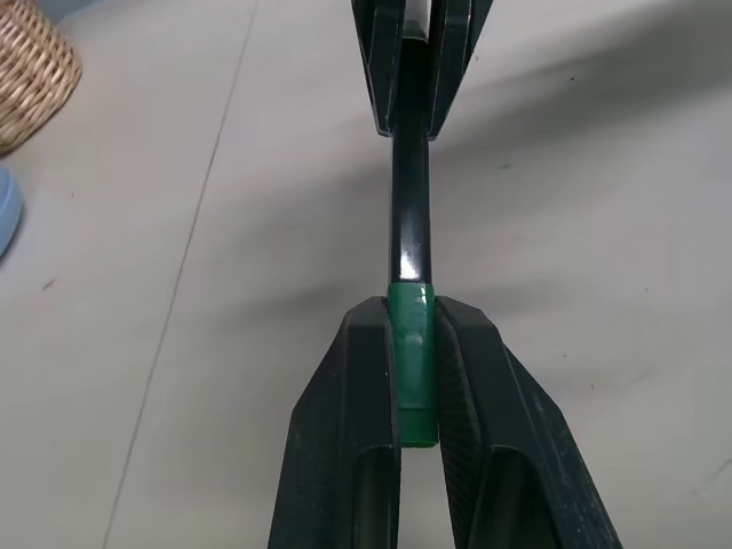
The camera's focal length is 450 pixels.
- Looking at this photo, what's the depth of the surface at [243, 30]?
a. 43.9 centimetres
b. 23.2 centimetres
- a
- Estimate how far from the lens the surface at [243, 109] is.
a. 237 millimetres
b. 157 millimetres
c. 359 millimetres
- c
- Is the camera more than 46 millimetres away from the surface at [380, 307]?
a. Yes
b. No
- a
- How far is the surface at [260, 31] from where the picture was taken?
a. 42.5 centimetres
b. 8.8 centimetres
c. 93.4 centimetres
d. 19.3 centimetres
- a
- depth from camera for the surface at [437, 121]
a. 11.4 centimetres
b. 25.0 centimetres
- a
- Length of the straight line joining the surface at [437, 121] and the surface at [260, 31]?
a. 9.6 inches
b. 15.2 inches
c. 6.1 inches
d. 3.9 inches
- b
